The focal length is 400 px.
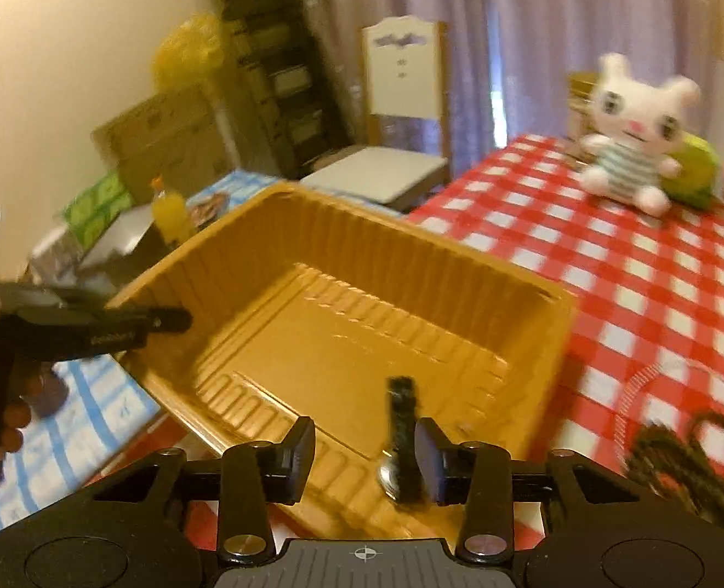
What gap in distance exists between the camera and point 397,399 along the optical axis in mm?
218

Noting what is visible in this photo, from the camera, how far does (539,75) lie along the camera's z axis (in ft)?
4.13

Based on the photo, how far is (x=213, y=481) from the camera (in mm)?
79

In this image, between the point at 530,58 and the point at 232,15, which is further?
the point at 232,15

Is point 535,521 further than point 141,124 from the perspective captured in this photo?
No

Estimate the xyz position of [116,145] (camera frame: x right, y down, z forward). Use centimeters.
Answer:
(-81.5, -51.2, 112.9)

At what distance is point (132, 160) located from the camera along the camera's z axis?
1.19m

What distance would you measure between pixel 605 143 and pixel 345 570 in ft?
1.69

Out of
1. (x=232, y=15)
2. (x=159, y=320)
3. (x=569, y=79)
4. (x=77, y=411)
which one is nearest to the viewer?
(x=159, y=320)

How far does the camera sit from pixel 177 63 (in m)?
1.40

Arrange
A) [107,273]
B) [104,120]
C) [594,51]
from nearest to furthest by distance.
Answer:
[107,273]
[594,51]
[104,120]

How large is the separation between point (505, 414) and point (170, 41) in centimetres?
189.1

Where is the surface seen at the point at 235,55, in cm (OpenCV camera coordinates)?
(-58.7, -113.5, 163.1)

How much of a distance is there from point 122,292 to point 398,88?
1.40 m

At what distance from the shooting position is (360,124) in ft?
6.81

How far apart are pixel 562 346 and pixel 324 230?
0.704ft

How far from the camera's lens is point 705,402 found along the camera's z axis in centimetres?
22.4

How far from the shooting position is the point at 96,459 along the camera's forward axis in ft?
1.93

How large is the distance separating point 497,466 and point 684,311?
0.35 m

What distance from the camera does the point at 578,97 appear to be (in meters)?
0.45

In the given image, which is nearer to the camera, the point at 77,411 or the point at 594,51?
the point at 77,411

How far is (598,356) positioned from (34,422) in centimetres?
103.5

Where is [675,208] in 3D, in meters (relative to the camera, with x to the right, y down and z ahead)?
(0.414, -0.124, 0.419)
